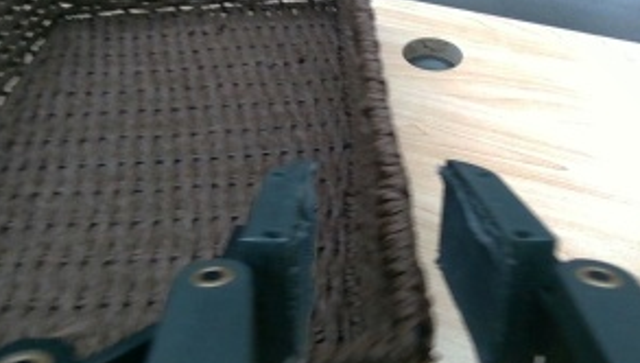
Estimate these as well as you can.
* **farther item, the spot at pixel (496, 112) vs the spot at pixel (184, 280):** The spot at pixel (496, 112)
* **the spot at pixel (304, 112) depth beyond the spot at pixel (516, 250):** 25.1 cm
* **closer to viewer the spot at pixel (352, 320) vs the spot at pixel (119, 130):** The spot at pixel (352, 320)
